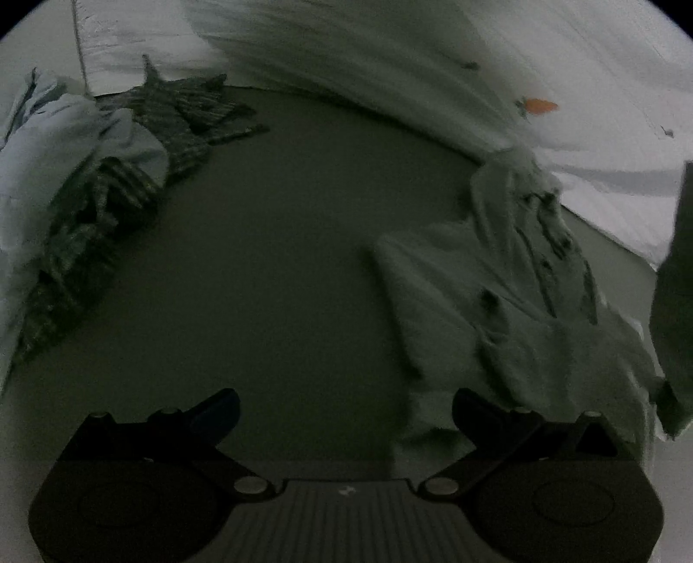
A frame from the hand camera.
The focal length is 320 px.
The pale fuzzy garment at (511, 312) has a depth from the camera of 28.0 centimetres.
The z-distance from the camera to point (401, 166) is 38.3 centimetres.
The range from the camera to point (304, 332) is 22.2 centimetres.
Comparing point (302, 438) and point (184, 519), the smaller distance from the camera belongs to point (184, 519).
